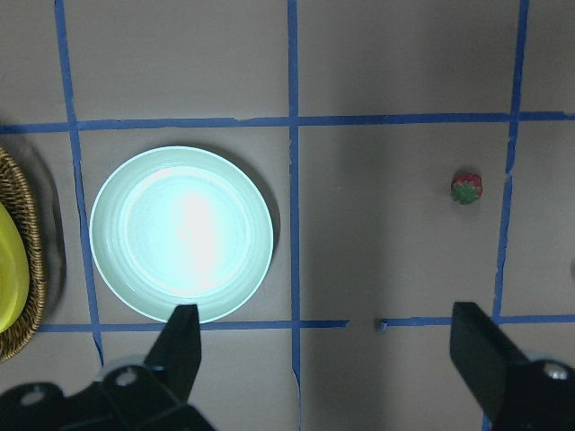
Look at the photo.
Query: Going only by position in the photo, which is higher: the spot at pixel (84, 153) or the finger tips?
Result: The spot at pixel (84, 153)
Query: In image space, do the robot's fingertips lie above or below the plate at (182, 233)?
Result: Below
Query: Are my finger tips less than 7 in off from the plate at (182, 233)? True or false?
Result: False
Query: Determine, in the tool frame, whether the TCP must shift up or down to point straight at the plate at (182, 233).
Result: Down
